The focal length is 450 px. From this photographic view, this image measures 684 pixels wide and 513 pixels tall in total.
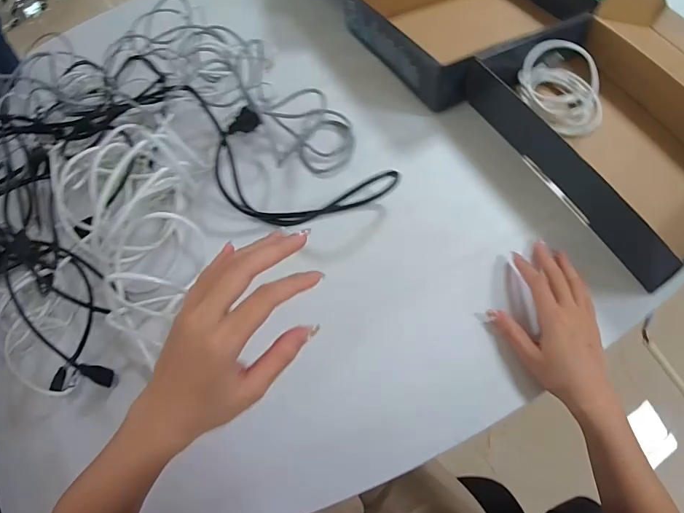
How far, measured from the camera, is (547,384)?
349 millimetres

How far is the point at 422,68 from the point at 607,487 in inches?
19.70

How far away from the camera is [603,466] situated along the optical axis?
319mm

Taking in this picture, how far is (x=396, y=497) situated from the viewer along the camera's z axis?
1.639ft

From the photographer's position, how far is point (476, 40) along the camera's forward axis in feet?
1.58

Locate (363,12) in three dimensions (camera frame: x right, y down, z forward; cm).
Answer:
(2.2, -33.8, 55.7)

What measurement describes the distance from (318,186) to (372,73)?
7.72 inches

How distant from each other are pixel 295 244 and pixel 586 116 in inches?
17.23

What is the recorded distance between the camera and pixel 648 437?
9.598 feet

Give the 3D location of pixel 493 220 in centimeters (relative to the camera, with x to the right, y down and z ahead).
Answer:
(16.1, -3.7, 45.7)

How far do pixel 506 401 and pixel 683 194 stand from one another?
332mm

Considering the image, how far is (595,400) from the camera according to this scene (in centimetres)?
32.1

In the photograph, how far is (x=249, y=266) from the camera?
0.891 ft

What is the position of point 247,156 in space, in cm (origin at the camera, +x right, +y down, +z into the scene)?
(-11.8, -11.9, 53.3)

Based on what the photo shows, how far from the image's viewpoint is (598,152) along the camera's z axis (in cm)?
47.4

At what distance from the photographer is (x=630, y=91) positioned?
1.717 feet
